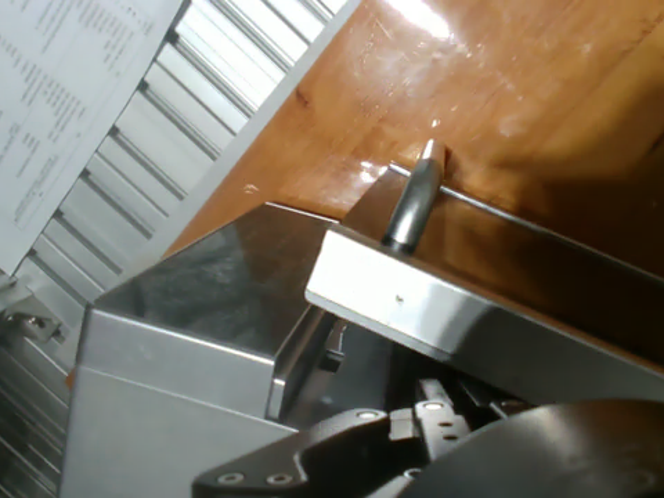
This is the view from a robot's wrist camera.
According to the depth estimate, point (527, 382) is eight inches from the camera.
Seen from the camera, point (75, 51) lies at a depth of nineteen inches.
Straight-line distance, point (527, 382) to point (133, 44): sixteen inches.
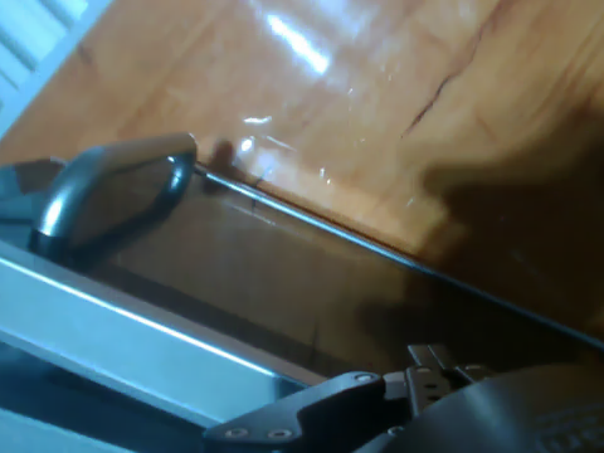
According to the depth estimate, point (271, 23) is sixteen inches from the camera.
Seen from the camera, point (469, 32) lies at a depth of sixteen inches.
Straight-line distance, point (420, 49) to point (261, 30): five inches.
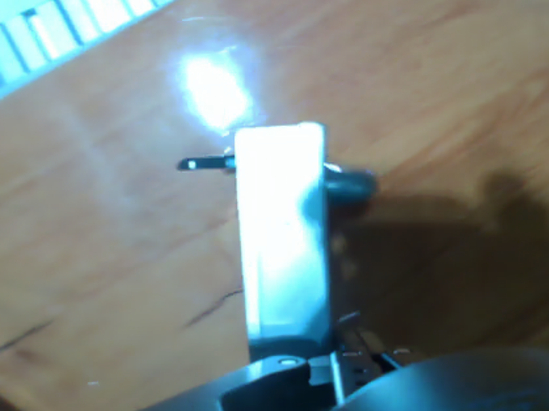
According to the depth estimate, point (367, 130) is eighteen inches from the camera.
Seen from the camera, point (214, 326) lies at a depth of nineteen inches.
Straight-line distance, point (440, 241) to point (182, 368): nine inches.
